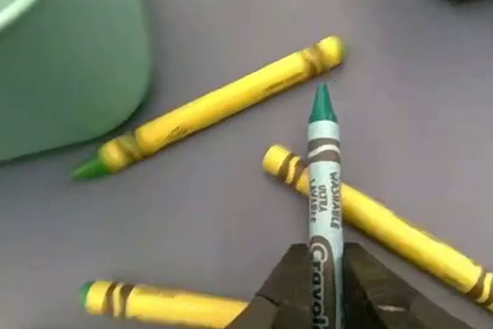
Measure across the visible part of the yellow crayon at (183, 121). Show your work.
Actual span ≈ 9.0 cm
Endpoints: (73, 175), (343, 45)
Span in the image = √((343 - 73)² + (175 - 45)²) = 300 px
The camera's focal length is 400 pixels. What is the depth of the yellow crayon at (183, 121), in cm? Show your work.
Distance from the camera = focal length × actual span / span in the image = 400 × 9.0 / 300 = 12.0 cm
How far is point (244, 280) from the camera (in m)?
0.11
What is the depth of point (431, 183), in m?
0.12
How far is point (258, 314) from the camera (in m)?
0.07
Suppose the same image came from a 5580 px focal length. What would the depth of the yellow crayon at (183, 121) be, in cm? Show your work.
Distance from the camera = focal length × actual span / span in the image = 5580 × 9.0 / 300 = 167.4 cm
